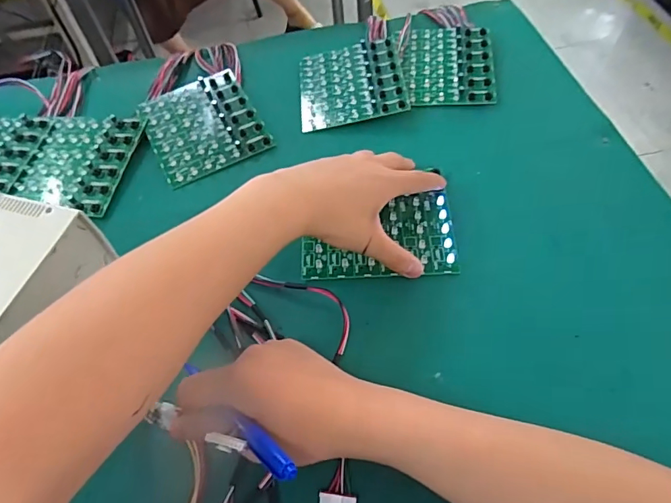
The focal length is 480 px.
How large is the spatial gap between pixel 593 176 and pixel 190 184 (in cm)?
39.8

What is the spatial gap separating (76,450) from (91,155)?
0.386 meters

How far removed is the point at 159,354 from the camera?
25.3 centimetres

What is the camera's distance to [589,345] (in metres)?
0.368

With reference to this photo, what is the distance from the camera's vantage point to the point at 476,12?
61.0cm

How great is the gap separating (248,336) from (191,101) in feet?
0.987

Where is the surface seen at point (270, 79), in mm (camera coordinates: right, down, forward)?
(-78, -207, 574)

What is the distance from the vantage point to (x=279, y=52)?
603 millimetres

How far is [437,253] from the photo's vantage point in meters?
0.420

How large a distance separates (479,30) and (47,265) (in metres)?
0.525

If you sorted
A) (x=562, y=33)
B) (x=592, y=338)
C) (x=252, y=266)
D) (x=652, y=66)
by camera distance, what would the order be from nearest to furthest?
(x=252, y=266)
(x=592, y=338)
(x=652, y=66)
(x=562, y=33)

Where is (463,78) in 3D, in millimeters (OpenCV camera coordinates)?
(145, -197, 539)

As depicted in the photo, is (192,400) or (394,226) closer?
(192,400)

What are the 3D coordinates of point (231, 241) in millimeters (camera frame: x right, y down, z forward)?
(-64, -6, 292)

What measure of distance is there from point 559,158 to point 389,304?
0.758 ft

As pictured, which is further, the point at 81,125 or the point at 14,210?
the point at 81,125

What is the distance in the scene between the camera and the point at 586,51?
61.33 inches

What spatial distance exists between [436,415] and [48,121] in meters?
0.527

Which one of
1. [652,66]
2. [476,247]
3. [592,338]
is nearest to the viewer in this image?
[592,338]

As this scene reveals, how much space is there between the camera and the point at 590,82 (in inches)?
60.34

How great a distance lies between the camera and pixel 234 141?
513 millimetres

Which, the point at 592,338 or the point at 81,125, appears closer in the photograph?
the point at 592,338

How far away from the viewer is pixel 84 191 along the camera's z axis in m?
0.488
